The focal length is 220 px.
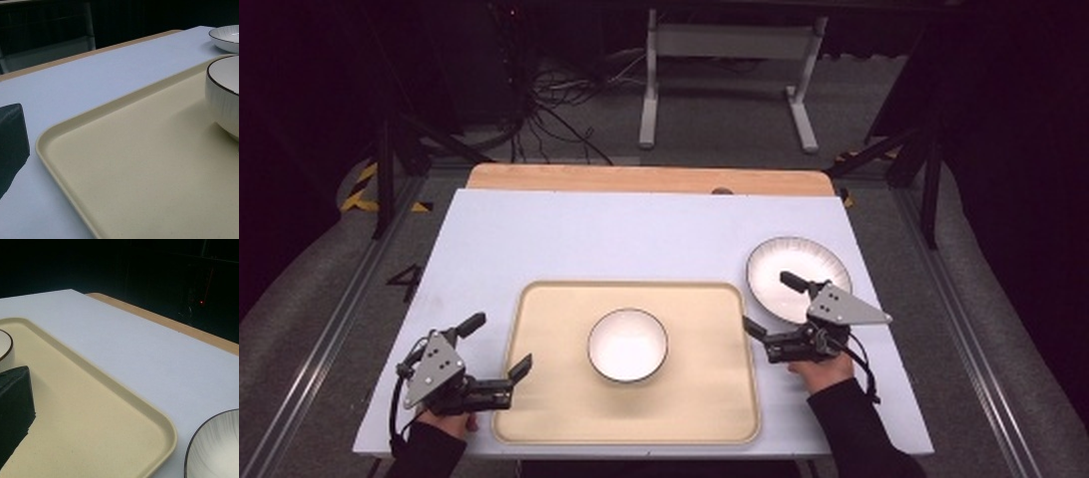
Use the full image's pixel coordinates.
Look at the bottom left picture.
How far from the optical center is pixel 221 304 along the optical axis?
1819 millimetres

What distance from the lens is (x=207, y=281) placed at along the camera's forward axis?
1981mm

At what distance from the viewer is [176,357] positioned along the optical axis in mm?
349

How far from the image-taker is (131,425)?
0.711 feet

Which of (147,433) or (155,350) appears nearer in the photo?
(147,433)

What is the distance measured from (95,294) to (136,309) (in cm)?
18.2

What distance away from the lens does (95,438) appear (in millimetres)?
201

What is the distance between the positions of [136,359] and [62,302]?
0.324 m

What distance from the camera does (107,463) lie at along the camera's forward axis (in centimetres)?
18.0

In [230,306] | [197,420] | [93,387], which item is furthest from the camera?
[230,306]

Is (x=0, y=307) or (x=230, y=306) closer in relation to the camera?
(x=0, y=307)

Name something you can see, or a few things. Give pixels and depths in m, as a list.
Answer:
- plate (226, 452): 0.188 m

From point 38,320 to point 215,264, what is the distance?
0.968 m

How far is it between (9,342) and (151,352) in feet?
0.710

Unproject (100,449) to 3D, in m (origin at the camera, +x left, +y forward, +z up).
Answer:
(0.016, 0.191, -0.081)

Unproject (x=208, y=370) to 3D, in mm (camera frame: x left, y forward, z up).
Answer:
(-133, 323, -17)

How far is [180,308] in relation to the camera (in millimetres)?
1721

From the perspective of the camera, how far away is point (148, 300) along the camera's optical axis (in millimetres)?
1691
